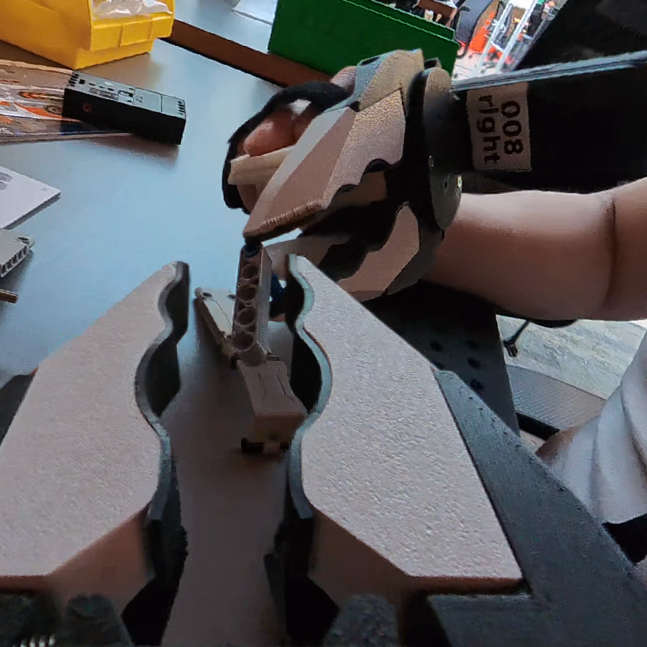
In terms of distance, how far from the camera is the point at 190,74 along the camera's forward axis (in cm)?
67.5

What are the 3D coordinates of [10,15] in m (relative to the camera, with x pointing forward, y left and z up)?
(0.513, 0.328, 0.322)

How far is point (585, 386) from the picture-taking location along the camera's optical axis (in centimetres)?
193.3

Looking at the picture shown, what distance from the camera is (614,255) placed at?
43.6 cm

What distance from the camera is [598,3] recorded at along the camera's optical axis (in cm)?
88.2

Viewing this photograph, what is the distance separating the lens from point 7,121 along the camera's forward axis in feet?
1.279

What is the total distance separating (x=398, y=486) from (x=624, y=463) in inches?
10.56

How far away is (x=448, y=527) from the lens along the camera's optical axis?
0.073 meters

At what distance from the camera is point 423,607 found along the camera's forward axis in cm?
6.5

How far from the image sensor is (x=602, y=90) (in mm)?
229

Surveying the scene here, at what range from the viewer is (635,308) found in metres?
0.449

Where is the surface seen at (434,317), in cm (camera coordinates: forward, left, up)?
(36.8, -6.6, 0.5)

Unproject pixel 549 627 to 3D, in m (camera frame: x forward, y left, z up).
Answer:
(0.064, -0.023, -0.032)
